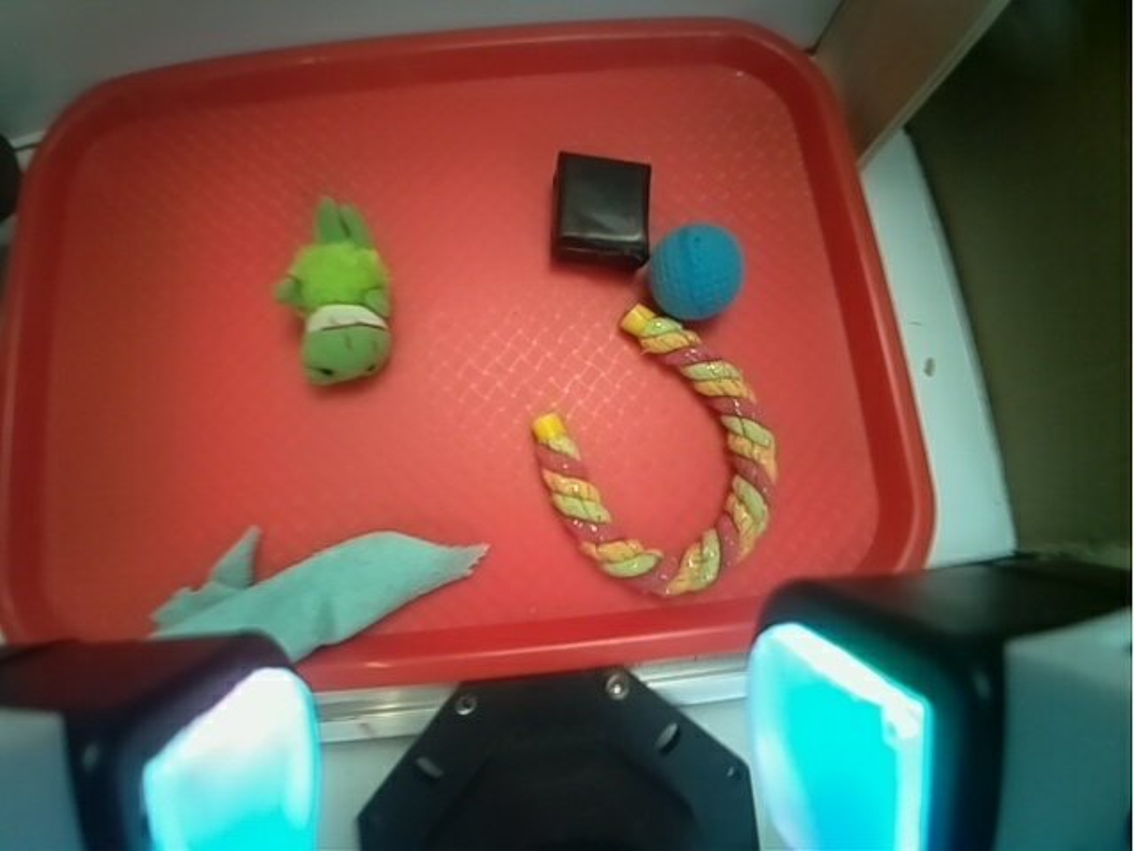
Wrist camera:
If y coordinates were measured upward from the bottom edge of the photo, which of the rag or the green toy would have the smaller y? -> the rag
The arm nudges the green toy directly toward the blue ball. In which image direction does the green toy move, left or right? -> right
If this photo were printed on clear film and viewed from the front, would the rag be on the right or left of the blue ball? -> left
